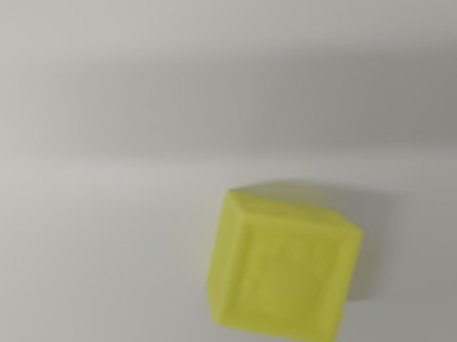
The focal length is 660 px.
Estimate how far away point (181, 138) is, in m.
0.326
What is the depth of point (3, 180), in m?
0.331
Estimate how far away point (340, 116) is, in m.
0.324
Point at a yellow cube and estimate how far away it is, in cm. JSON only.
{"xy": [284, 256], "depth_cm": 28.8}
